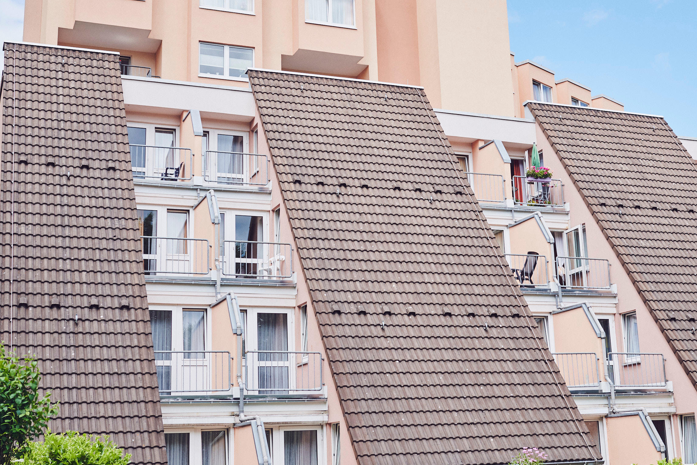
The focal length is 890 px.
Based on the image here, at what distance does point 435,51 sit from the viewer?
3348 cm

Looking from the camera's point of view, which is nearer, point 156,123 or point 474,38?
point 156,123

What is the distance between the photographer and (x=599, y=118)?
30.4m

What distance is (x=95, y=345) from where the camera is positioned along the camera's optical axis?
61.9 ft

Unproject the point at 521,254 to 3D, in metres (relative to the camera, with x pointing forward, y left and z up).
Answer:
(26.02, -5.12, -0.64)

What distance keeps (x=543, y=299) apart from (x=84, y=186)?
1264 cm

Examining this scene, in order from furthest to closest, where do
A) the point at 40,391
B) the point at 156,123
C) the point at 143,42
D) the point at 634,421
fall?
the point at 143,42, the point at 156,123, the point at 634,421, the point at 40,391

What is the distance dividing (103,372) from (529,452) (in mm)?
9022

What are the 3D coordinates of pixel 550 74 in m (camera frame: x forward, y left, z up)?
(48.62, -11.23, 8.80)

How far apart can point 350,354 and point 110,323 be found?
521cm

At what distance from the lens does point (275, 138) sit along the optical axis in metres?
24.5

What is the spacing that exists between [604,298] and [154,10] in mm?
17893

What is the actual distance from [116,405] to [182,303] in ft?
13.9

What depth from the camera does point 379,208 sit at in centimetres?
2378

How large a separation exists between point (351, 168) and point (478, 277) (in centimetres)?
474

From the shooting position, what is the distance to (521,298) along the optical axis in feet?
73.8

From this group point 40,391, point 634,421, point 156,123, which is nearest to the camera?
point 40,391

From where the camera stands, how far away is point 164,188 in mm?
23733

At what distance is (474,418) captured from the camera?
1937cm

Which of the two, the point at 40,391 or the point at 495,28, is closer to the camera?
the point at 40,391

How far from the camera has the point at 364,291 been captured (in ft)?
70.4

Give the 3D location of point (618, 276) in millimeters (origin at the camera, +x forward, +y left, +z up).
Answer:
(25003, -7704, -1264)

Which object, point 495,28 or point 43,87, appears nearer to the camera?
point 43,87
